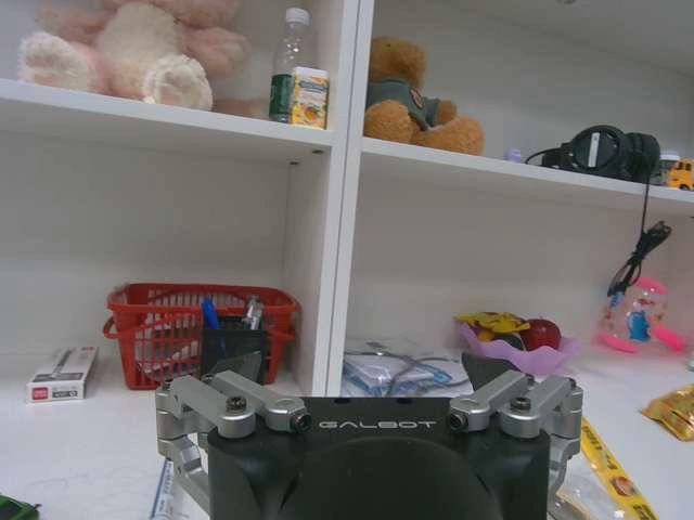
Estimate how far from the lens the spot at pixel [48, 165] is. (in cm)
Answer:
62 centimeters.
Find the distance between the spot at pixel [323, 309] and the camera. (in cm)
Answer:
53 centimeters.
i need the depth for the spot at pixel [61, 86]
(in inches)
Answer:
18 inches.
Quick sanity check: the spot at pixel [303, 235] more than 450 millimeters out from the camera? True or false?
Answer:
True.
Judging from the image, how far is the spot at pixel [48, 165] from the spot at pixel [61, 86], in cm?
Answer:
22 centimeters.
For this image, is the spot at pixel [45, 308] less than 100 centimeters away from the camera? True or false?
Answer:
True.
